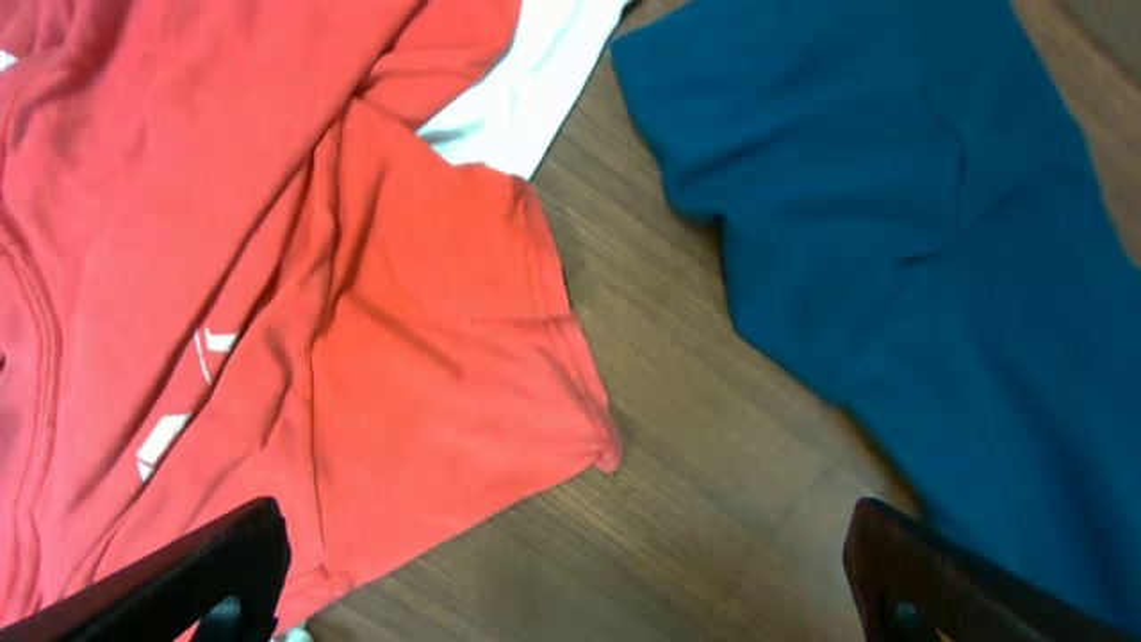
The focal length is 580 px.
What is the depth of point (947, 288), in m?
0.30
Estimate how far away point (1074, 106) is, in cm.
32.0
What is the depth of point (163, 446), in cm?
22.9
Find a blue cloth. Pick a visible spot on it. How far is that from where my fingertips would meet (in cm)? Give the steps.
Where the fingertips would meet: pixel (564, 527), depth ≈ 9.5 cm
Blue cloth: pixel (861, 132), depth ≈ 27.3 cm
Ahead = object depth − fingertip depth = 27.3 − 9.5 = 17.8 cm
Right of the fingertips ≈ 13.9 cm
Down from the fingertips ≈ -12.4 cm
Straight-line distance = √(ahead² + right² + down²) = √(17.8² + 13.9² + (-12.4)²) = 25.8 cm
